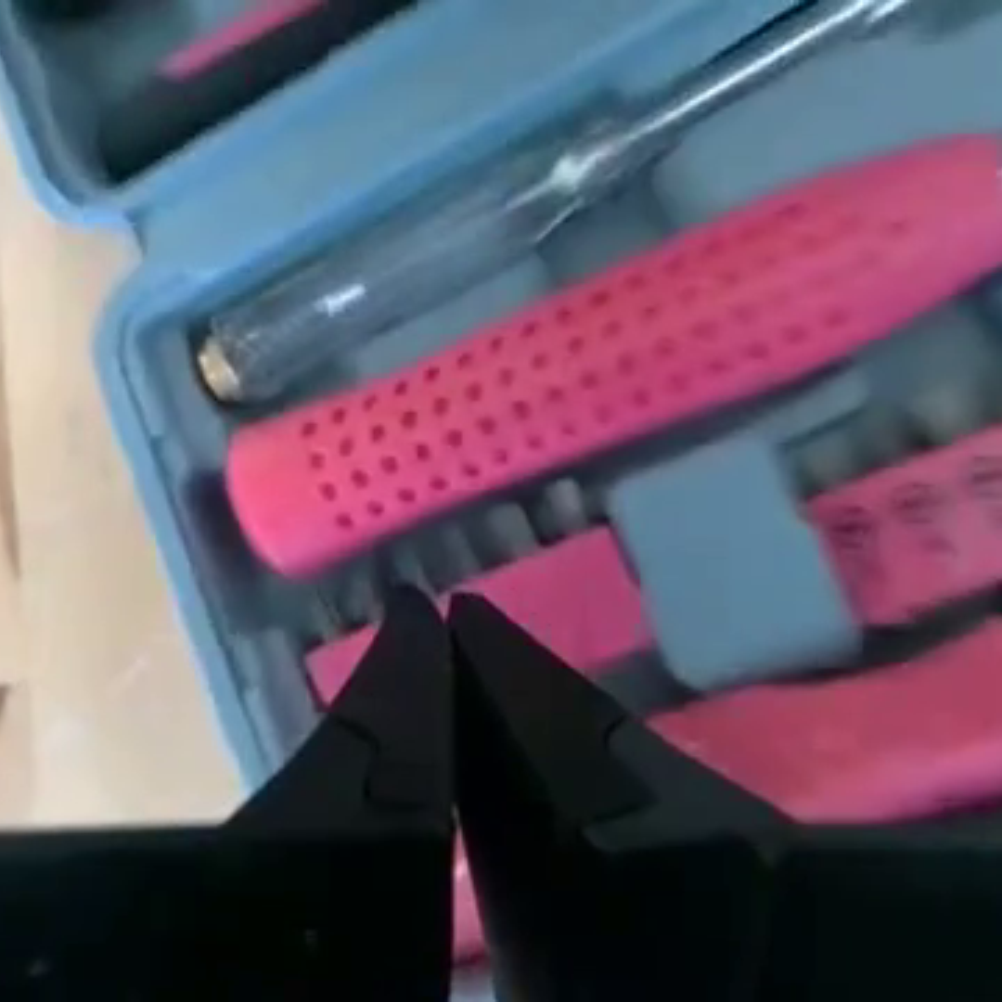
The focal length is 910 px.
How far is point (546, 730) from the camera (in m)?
0.07
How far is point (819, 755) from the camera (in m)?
0.12
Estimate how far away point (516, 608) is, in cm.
13.6
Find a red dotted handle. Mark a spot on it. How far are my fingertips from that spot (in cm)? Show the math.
Where the fingertips would meet: pixel (459, 657), depth ≈ 10.9 cm
Red dotted handle: pixel (624, 352), depth ≈ 13.0 cm
Ahead = object depth - fingertip depth = 13.0 - 10.9 = 2.1 cm
Right of the fingertips ≈ 2.6 cm
Down from the fingertips ≈ -4.0 cm
Distance = √(ahead² + right² + down²) = √(2.1² + 2.6² + (-4.0)²) = 5.2 cm
